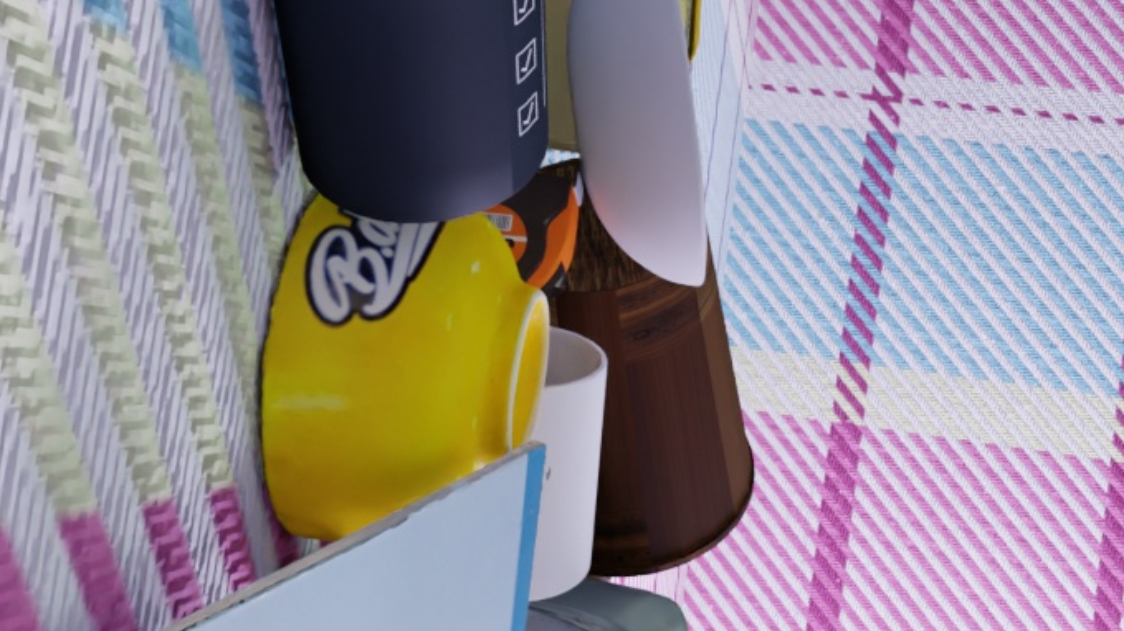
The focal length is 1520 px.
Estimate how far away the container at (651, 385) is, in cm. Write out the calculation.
Edge pixels: (585, 198), (644, 575)
Actual span: about 18.3 cm
Span in pixels = sqrt((644 - 585)^2 + (575 - 198)^2) = 382 px
Distance = focal length * actual span / span in pixels = 1520 * 18.3 / 382 = 72.8 cm
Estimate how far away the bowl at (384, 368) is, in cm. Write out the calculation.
Edge pixels: (323, 195), (323, 544)
Actual span: about 10.9 cm
Span in pixels = 544 - 195 = 349 px
Distance = focal length * actual span / span in pixels = 1520 * 10.9 / 349 = 47.5 cm
